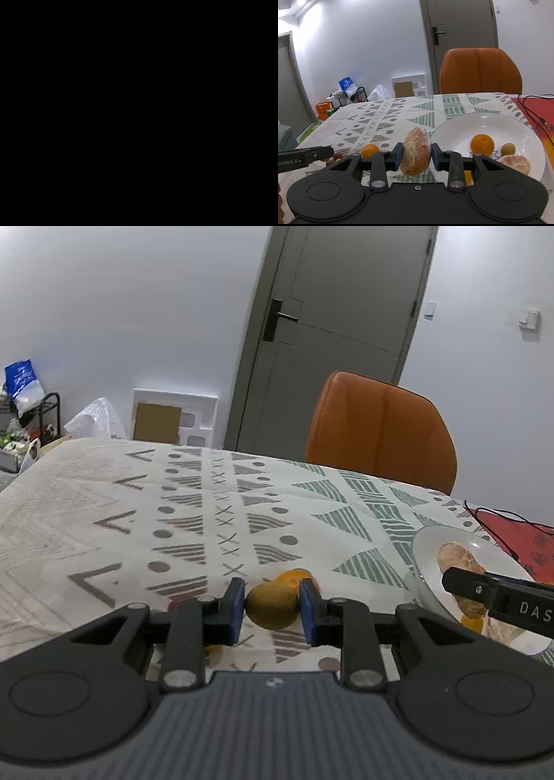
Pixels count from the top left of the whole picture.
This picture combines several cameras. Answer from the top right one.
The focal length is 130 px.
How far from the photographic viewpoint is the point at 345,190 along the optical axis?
0.046m

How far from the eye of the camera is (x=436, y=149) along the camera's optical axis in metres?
0.110

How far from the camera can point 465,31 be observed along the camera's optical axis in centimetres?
126.7

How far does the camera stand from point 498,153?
0.196 metres

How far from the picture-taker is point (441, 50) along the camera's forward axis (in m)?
1.438

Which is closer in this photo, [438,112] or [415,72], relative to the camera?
[438,112]

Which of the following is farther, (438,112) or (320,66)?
(320,66)

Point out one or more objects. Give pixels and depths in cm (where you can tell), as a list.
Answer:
- small green fruit [508,149]: 17.6 cm
- black cable [541,119]
- orange chair [480,70]: 63.8 cm
- white plate [459,124]: 25.5 cm

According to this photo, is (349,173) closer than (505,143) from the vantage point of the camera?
Yes

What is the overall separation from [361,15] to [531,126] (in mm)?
1985

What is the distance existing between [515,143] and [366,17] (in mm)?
1929

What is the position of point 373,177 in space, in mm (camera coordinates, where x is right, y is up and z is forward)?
(-22, -34, 61)

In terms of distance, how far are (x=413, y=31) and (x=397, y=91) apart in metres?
0.778

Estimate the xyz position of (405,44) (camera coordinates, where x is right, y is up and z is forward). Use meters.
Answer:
(-0.131, 0.820, 1.472)

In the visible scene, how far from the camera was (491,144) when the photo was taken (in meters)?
0.183

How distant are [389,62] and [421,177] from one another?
1.645 metres

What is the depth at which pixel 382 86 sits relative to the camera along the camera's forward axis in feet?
5.463

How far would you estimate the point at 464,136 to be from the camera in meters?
0.245
